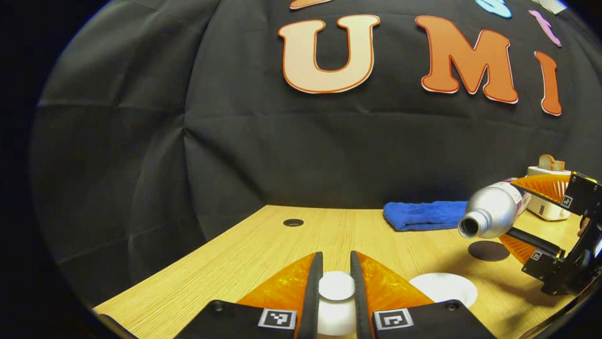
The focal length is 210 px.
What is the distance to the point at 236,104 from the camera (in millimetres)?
609

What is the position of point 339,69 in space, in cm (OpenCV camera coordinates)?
(10.1, -33.2, 52.5)

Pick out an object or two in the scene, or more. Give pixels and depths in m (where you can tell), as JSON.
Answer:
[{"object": "water bottle", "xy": [490, 216]}, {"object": "dark round coaster", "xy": [490, 250], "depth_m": 0.246}, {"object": "white teacup lid", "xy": [337, 286], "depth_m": 0.095}, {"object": "bench", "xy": [280, 248], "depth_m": 0.395}]

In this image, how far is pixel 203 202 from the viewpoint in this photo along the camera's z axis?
0.673m

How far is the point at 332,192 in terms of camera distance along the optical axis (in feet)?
2.072

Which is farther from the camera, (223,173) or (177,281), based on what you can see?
(223,173)

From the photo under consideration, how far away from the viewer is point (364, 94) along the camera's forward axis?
0.523m

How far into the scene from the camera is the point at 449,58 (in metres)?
0.395

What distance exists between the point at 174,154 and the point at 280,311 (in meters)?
0.666

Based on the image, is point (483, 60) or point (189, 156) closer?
point (483, 60)

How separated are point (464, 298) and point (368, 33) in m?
0.711

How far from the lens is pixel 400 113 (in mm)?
507

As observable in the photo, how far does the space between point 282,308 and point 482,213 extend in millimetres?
218

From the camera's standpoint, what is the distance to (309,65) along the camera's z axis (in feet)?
1.771

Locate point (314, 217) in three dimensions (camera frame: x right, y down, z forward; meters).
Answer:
(0.036, 0.157, 0.580)

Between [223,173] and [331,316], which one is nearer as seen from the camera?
[331,316]

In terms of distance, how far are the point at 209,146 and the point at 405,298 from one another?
2.239 feet

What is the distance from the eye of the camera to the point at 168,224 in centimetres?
55.5
